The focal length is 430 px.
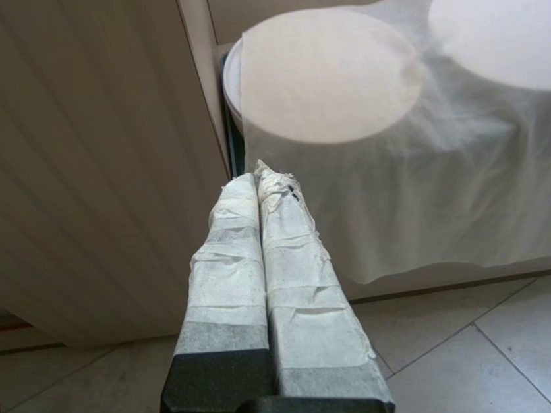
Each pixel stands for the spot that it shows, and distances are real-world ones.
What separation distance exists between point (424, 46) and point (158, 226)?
40.3cm

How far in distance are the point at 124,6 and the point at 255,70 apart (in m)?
0.29

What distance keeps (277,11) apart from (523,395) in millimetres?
755

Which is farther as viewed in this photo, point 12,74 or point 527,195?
point 527,195

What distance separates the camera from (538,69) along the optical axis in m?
0.51

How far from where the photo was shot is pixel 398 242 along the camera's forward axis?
0.61 metres

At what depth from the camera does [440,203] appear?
558 mm

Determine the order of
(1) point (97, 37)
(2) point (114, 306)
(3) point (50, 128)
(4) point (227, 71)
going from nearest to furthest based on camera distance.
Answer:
(1) point (97, 37), (3) point (50, 128), (4) point (227, 71), (2) point (114, 306)

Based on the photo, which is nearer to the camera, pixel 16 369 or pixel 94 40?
pixel 94 40

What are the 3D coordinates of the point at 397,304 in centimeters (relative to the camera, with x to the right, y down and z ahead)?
(23.5, 19.3, 86.1)

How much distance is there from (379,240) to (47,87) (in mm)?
450

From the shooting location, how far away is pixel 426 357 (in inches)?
31.43

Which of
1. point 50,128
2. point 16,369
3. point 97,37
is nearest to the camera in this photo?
point 97,37

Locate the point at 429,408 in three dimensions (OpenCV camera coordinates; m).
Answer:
(0.259, 0.345, 0.748)

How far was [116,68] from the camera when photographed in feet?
1.03

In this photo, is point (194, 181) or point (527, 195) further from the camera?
point (527, 195)

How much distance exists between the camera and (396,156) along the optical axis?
49.7 centimetres

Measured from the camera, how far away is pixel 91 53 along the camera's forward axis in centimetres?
30.1

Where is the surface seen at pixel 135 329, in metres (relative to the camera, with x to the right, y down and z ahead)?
(-0.265, 0.232, 0.772)

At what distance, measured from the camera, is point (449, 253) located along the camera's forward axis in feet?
2.14

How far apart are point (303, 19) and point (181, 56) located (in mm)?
342

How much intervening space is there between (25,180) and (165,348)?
1.810ft

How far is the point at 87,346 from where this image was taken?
859 millimetres
